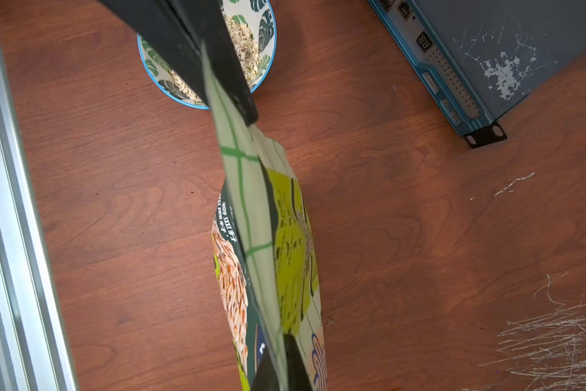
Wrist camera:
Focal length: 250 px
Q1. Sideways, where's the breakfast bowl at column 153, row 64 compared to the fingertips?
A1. About 0.120 m to the left.

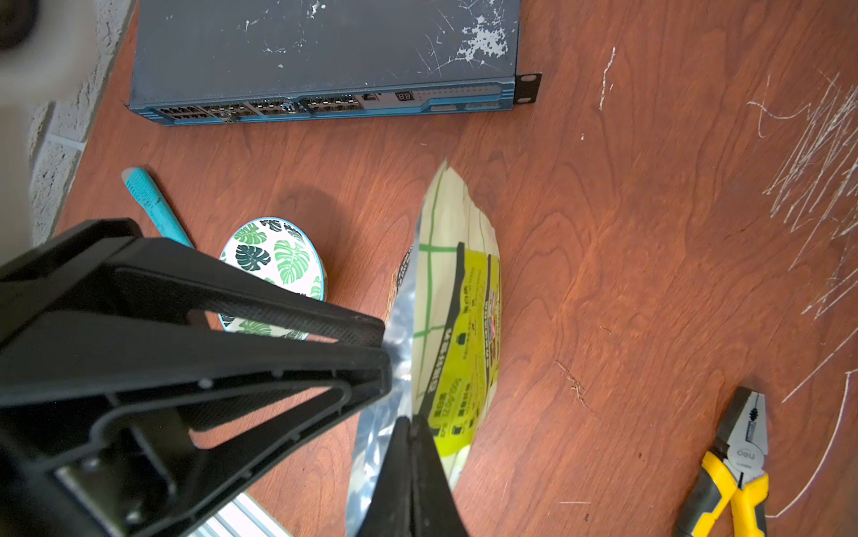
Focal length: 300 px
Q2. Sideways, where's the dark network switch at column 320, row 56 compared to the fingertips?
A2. About 0.096 m to the left.

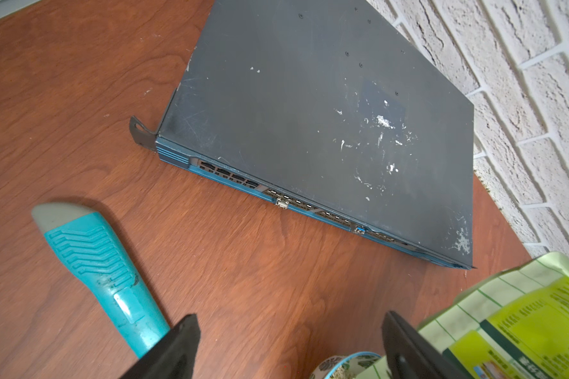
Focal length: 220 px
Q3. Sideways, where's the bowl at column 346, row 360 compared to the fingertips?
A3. About 0.050 m to the right.

